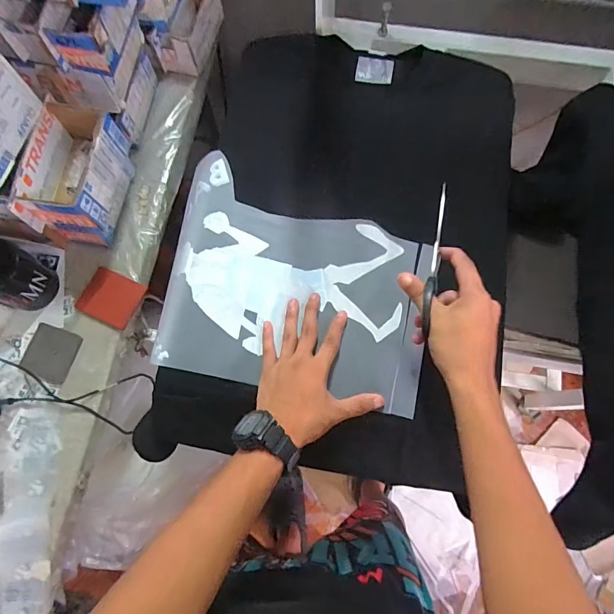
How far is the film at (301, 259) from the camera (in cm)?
51.5
